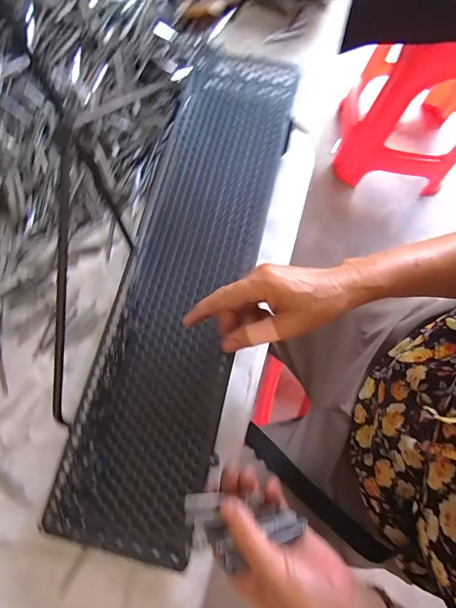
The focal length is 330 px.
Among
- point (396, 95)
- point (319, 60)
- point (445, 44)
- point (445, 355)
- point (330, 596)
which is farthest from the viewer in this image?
point (319, 60)

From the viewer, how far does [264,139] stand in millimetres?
430

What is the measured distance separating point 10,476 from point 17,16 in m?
0.623

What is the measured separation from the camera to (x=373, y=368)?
42.1 centimetres

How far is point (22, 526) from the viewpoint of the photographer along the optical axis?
33.1 centimetres

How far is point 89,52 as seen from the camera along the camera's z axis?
51.2 centimetres

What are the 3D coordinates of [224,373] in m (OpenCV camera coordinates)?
(-0.005, 0.074, 0.340)

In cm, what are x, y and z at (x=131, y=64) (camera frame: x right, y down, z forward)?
(-14.4, -35.3, 50.4)

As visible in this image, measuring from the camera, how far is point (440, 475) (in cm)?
25.1

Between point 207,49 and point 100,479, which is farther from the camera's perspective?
point 207,49

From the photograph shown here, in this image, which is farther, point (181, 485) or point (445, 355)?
point (445, 355)

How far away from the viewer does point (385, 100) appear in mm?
1032

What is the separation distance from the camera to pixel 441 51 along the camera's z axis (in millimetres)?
846

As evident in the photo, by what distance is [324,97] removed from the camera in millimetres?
1262

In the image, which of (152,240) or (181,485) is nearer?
(181,485)

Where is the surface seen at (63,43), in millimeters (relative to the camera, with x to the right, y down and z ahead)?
(-246, -387, 506)

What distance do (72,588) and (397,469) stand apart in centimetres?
35.6

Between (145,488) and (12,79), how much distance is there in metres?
0.570

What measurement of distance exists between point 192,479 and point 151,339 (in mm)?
145

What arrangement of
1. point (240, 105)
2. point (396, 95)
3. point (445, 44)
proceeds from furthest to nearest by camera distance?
point (396, 95) > point (445, 44) > point (240, 105)

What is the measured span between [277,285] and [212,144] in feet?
0.825

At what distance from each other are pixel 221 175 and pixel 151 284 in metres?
0.165

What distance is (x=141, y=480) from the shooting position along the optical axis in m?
0.299
